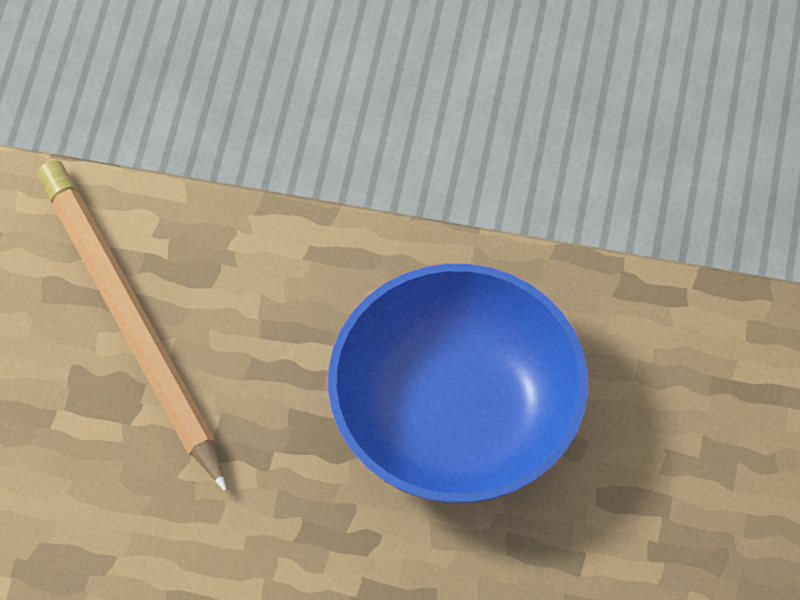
Operator: Estimate depth: the bowl located at (457, 383). (in inches)
Robot: 31.6 inches
Operator: Next: the point at (520, 459) or the point at (266, 94), which is closer to the camera?
Robot: the point at (520, 459)
Operator: What's the z-distance of the point at (582, 353) from the camera? (in inches)
Robot: 30.7 inches
Operator: At what distance from the camera does the pencil located at (131, 318) appear? (in inches)
Robot: 31.8 inches
